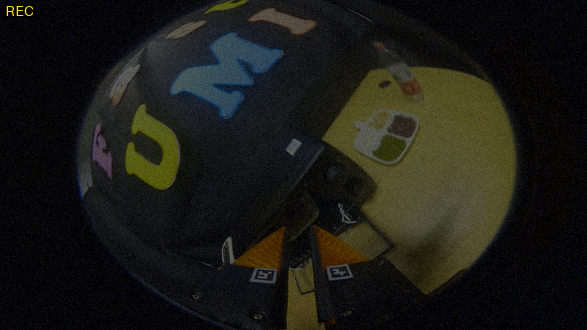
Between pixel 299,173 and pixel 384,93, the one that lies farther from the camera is pixel 384,93.
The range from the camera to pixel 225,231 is 537 mm.
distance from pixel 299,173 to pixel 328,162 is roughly 46 mm
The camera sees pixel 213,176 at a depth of 472 mm.
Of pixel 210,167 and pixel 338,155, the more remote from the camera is pixel 210,167.
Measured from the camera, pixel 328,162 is 210 mm away.
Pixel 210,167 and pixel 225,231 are 324 mm apart.
